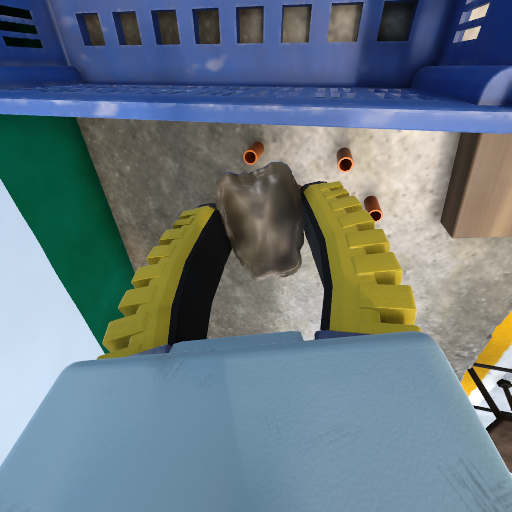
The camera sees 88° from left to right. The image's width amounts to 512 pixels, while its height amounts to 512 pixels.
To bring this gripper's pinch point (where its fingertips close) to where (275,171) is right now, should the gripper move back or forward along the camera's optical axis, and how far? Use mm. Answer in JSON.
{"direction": "back", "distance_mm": 19}

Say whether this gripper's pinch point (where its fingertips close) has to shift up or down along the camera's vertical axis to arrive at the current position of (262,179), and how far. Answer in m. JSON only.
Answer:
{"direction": "up", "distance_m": 0.018}

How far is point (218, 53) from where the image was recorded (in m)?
0.26

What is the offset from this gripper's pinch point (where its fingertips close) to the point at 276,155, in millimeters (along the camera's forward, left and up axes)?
(180, -21, 103)

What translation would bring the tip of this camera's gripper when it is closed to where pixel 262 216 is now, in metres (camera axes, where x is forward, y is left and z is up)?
(0.002, 0.000, 0.003)

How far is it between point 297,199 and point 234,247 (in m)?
0.04

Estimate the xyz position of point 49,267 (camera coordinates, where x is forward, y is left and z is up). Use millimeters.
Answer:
(332, 258, -14)

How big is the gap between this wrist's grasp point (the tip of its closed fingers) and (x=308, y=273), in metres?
0.28

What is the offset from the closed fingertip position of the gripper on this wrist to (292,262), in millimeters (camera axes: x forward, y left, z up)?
(9, -17, -21)

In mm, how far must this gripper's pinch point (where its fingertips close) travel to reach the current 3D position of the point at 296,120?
57

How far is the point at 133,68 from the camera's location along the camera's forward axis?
28.8cm

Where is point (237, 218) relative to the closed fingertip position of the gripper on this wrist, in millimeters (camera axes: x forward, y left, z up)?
(1, 14, 2)

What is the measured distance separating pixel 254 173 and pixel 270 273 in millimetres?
57

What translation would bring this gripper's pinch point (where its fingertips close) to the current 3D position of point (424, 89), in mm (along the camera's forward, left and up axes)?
(69, -129, 113)

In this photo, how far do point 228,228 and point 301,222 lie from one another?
0.04 m

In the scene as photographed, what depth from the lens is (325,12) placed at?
9.05 inches

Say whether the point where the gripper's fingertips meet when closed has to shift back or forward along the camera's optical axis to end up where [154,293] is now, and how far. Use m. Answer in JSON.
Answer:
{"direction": "back", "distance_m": 0.049}

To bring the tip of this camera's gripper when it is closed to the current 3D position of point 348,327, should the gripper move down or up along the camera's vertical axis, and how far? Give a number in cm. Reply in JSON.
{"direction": "down", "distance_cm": 3.5}

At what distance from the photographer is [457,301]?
0.38 meters

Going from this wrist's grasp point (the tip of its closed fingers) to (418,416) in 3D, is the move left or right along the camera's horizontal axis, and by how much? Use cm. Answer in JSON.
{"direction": "right", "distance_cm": 1.9}
